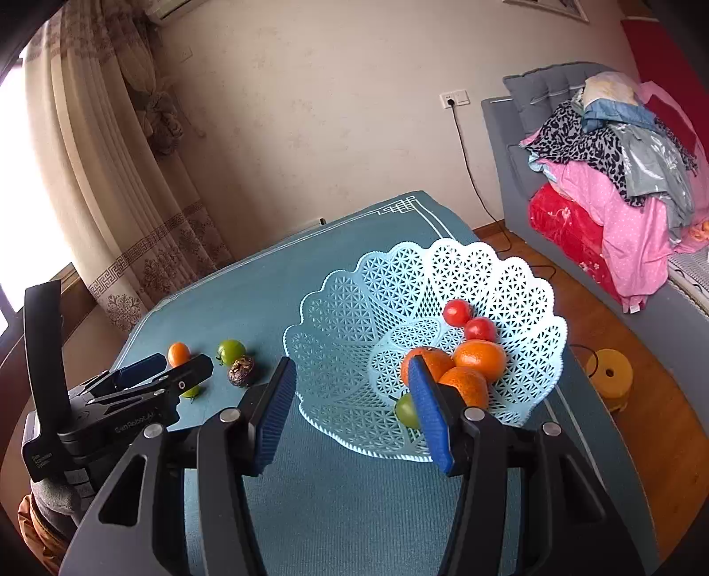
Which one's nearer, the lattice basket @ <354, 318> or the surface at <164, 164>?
the lattice basket @ <354, 318>
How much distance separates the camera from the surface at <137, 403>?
10.5 centimetres
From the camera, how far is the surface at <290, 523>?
14.6 centimetres
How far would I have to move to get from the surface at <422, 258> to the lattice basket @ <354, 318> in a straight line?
9.3 centimetres
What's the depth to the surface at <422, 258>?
27.5 centimetres
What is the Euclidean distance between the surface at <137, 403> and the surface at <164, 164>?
147.6 centimetres
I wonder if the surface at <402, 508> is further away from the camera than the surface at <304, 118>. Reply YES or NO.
NO
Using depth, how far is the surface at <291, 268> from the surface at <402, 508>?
41.4 centimetres
